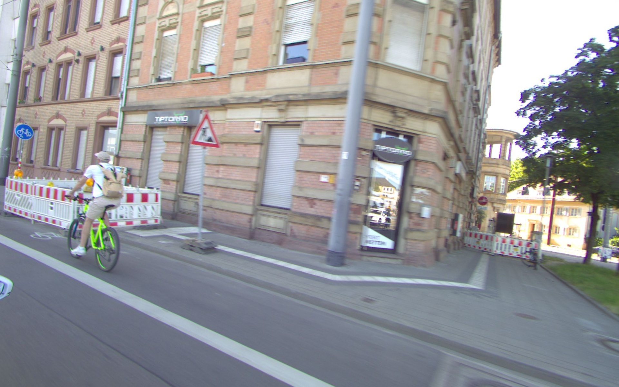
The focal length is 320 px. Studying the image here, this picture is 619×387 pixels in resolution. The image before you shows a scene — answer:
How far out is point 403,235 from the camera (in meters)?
8.52

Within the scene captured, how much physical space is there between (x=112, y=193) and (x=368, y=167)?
18.3 feet

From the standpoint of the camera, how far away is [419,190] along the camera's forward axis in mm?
8474

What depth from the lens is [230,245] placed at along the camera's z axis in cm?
793

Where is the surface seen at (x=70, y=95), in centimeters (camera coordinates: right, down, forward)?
(-1197, -507, 1581)

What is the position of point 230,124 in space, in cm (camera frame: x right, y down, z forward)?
(-253, -235, 1001)

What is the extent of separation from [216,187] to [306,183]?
3.51 meters

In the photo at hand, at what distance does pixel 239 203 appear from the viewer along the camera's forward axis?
9599 mm

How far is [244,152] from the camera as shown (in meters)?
9.66

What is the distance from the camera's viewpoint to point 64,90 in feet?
53.9

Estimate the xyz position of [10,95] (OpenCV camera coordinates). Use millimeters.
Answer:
(-18828, -6412, 19913)

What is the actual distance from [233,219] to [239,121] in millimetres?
2908

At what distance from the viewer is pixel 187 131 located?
450 inches

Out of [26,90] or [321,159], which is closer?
[321,159]

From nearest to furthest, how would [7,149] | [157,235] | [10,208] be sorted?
[157,235], [10,208], [7,149]

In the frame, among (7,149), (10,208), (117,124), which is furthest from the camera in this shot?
(7,149)

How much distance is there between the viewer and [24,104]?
18683 mm

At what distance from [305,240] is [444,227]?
6001 millimetres

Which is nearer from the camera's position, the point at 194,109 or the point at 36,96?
the point at 194,109

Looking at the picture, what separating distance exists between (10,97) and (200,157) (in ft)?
47.4

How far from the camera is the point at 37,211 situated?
8.47 metres

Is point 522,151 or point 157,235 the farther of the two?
point 522,151

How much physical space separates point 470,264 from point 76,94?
19.1m
